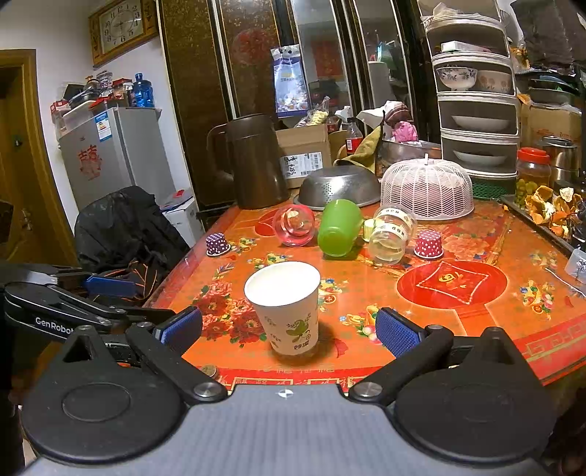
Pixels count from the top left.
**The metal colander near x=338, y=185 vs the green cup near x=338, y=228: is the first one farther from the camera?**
yes

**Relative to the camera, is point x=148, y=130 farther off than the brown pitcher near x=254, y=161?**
yes

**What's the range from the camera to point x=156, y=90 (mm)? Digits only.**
1626

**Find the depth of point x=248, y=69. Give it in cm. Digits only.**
113.4

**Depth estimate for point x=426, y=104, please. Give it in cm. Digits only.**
113.6

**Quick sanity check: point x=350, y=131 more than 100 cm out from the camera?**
no

